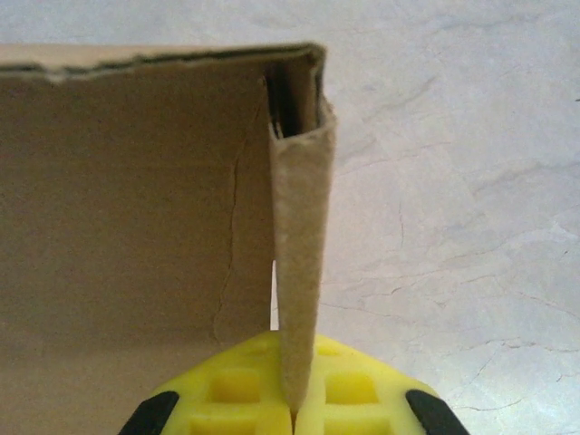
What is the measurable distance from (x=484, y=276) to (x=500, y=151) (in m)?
0.134

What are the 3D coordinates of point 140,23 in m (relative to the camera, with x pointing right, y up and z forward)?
(-0.136, 0.183, 0.330)

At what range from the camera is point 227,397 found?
7.2 centimetres

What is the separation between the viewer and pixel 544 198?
37.9 cm

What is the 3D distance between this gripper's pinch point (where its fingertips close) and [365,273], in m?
0.267

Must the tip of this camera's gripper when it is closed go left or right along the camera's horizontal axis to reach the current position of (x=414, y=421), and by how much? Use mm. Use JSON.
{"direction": "right", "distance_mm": 18}

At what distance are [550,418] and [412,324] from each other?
0.594 ft

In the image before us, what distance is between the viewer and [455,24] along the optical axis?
37.6 centimetres

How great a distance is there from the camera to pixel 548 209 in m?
0.379

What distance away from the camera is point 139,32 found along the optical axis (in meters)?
0.329

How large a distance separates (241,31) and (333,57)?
0.309ft

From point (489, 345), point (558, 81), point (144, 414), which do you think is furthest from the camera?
point (558, 81)

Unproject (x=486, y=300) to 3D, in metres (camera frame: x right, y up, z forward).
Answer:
(0.206, -0.084, 0.364)

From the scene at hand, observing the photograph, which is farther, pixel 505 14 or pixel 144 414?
pixel 505 14

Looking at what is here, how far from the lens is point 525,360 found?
0.367 m

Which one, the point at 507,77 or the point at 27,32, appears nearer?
the point at 27,32

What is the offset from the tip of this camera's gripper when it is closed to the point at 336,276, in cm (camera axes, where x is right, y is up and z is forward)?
(4.7, -2.1, 25.1)

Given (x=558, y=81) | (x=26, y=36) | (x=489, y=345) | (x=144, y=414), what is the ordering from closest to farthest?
1. (x=144, y=414)
2. (x=26, y=36)
3. (x=489, y=345)
4. (x=558, y=81)

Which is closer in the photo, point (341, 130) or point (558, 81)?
point (341, 130)

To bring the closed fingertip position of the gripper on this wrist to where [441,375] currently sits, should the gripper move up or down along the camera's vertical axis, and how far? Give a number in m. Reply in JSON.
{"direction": "down", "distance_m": 0.122}

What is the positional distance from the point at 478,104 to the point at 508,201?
0.108m

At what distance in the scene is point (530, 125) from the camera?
0.382m

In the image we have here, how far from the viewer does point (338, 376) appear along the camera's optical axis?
0.232ft

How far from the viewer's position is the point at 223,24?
0.341m

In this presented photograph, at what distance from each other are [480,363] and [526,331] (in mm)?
61

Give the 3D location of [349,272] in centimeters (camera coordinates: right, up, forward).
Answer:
(6.2, -5.2, 34.5)

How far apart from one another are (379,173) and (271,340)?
29.6 centimetres
